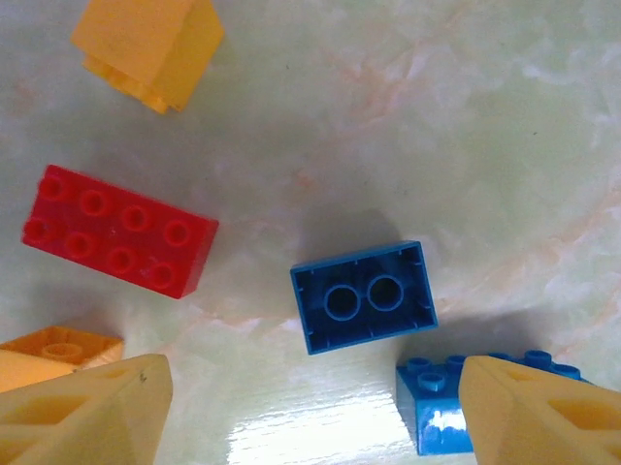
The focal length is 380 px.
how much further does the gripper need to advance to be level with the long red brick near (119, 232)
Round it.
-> 2 inches
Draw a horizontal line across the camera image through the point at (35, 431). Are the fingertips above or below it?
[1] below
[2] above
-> [2] above
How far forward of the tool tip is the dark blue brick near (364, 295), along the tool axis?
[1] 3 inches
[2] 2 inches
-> [2] 2 inches
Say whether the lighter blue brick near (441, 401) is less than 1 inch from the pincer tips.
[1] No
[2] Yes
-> [1] No
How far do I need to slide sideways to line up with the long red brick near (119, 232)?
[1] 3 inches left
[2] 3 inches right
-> [1] 3 inches left
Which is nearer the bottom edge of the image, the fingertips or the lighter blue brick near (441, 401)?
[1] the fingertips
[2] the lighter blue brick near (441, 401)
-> [2] the lighter blue brick near (441, 401)
